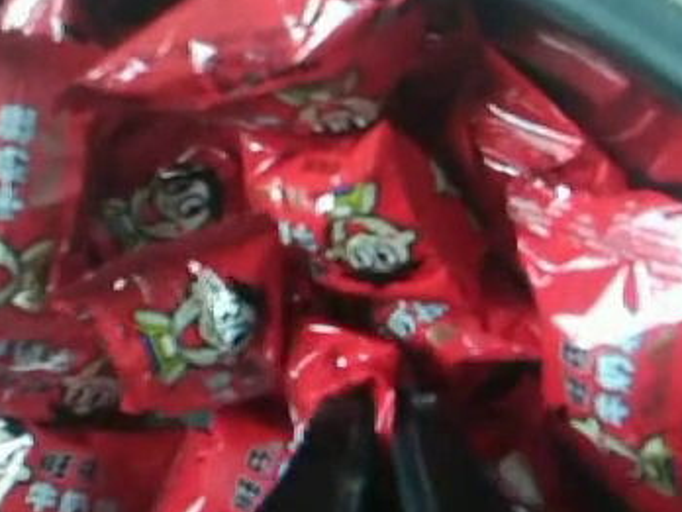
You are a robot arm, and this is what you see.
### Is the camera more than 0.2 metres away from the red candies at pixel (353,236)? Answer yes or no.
No

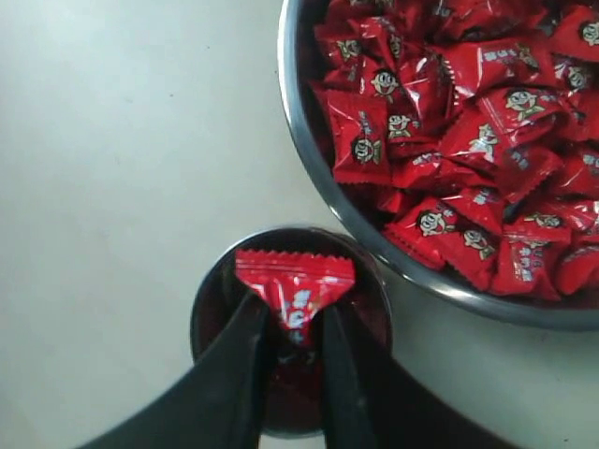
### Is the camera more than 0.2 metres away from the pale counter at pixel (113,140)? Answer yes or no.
Yes

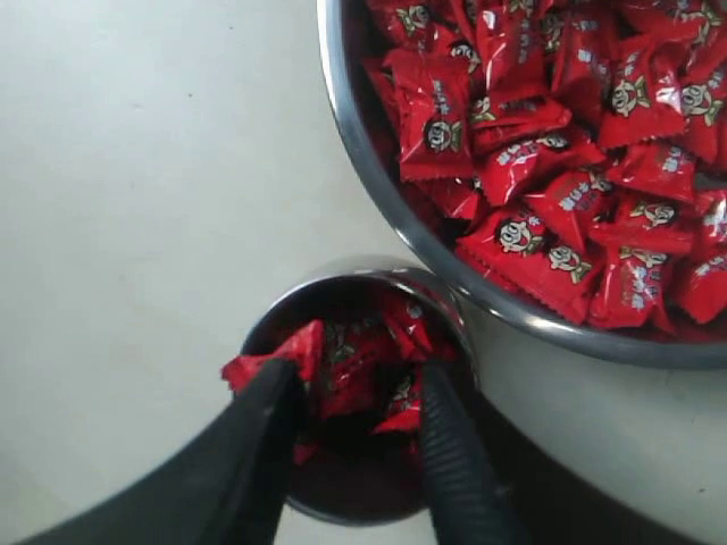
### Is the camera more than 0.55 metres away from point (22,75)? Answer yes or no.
No

